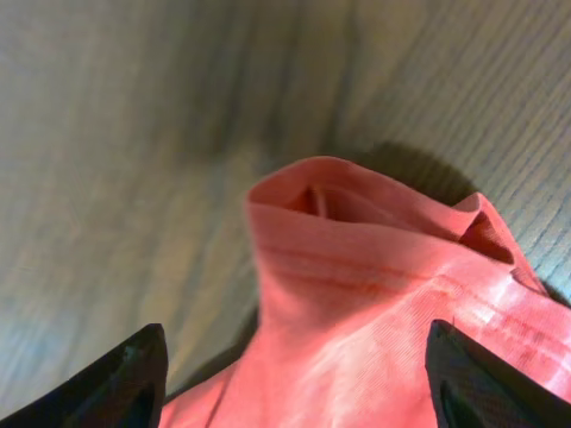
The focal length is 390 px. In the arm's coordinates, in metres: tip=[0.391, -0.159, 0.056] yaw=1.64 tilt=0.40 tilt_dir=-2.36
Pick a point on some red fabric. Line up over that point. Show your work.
Red fabric: at (381, 260)
Spot straight below the gripper: (334, 282)
Error right in the picture ≈ 0.018 m
Error up in the picture ≈ 0.010 m
Picture right, in the arm's axes = (cos(yaw), sin(yaw)) = (cos(1.64), sin(1.64)) = (-0.069, 0.998)
Picture up, in the arm's axes = (-sin(yaw), cos(yaw)) = (-0.998, -0.069)
Move = error right × picture right + error up × picture up = 0.018 × (-0.069, 0.998) + 0.010 × (-0.998, -0.069) = (-0.011, 0.017) m
Goal = tip + move = (0.391, -0.159) + (-0.011, 0.017) = (0.380, -0.142) m
Distance to move = √((-0.011)² + 0.017²) = 0.02025 m
Lined up to begin with (within 0.02 m)? 0.02025 ≥ 0.02, so no
